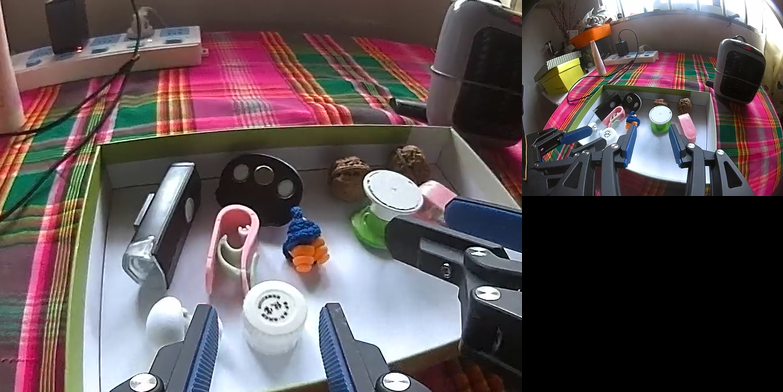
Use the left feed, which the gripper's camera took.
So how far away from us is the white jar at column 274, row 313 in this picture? 14.2 centimeters
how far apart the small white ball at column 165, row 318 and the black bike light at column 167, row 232 4.2 centimeters
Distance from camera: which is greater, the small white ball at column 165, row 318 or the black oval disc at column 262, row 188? the black oval disc
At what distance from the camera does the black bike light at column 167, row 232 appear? 15.7 centimeters
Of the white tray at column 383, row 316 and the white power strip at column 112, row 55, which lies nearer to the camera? the white tray
